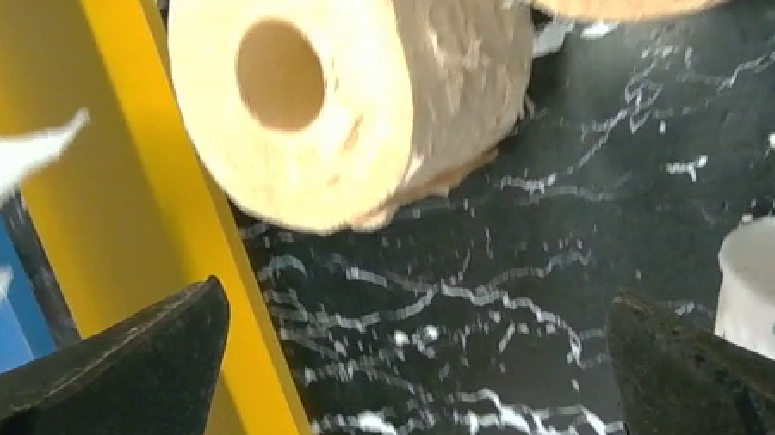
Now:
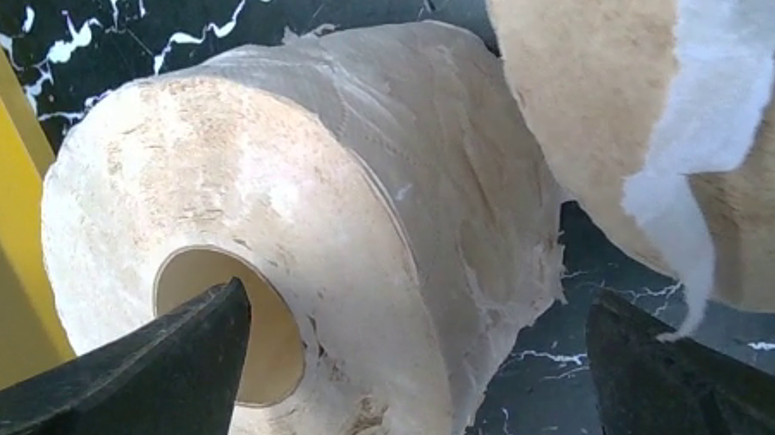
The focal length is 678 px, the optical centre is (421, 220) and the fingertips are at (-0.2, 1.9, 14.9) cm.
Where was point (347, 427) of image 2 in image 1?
[348, 139]
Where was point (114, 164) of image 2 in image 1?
out of view
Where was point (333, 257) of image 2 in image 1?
[347, 15]
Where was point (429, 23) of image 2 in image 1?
out of view
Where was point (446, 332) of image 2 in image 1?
[413, 65]
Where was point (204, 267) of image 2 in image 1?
[270, 33]
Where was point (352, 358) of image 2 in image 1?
[354, 86]
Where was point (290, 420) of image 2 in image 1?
[313, 139]
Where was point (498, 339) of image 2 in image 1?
[454, 95]
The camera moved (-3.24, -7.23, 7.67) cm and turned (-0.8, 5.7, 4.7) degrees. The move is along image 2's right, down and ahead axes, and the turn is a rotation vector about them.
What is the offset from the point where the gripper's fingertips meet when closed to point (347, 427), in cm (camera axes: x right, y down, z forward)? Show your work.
Same point in image 1: (348, 139)
Lens distortion: small
Corrected for the turn = (348, 139) rotated by (0.8, -5.7, -4.7) degrees = (272, 137)
Parallax in y = 137 − 427 = -290 px
Pixels from centre = 137 − 220 = -83 px
Depth = (focal length × move down − pixels from centre × move ahead) / parallax = (678 × (-7.23) − (-83) × 7.67) / (-290) = (-4901.94 − (-636.61)) / (-290) = -4265.33 / (-290) = 14.7 cm
Right of the camera = (x − centre x) × depth / focal length = (347 − 421) × 14.7 / 678 = -1.6 cm
Down from the camera = (y − centre y) × depth / focal length = (427 − 220) × 14.7 / 678 = 4.5 cm
Offset = (right, down, depth) − fingertips = (-1.6, 4.5, 14.7) − (-0.2, 1.9, 14.9) = (-1.4, 2.6, -0.2) cm
Between the fingers? maybe
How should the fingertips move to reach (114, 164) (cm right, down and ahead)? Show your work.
Same point in image 1: out of view, so can't triangulate
Estimated depth ≈ 14.6 cm
Right of the camera = (x − centre x) × depth / focal length = (114 − 421) × 14.6 / 678 = -6.6 cm
Down from the camera = (y − centre y) × depth / focal length = (164 − 220) × 14.6 / 678 = -1.2 cm
Offset = (right, down, depth) − fingertips = (-6.6, -1.2, 14.6) − (-0.2, 1.9, 14.9) = (-6.4, -3.1, -0.3) cm
Between the fingers? no
